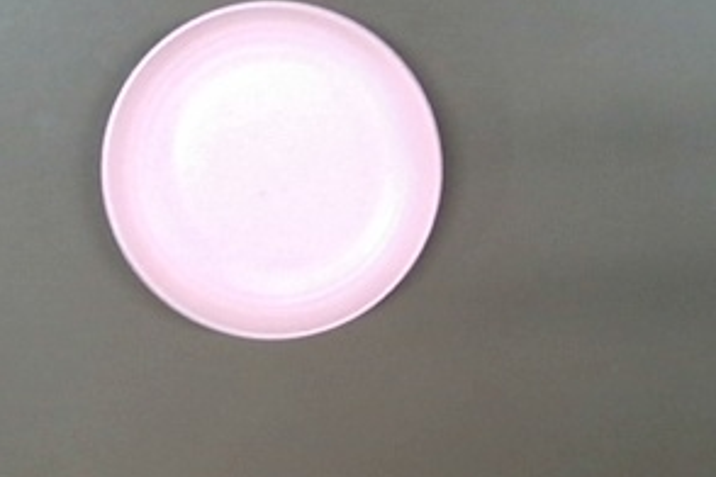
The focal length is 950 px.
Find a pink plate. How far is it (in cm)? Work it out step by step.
Position in the image: (271, 154)
Endpoints: (103, 170), (439, 170)
Apparent size = 439 − 103 = 336 px
Physical size ≈ 19.7 cm
Depth = focal length × physical size / apparent size = 950 × 19.7 / 336 = 55.7 cm
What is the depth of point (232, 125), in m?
0.559
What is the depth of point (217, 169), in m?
0.566
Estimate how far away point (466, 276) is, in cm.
59.6
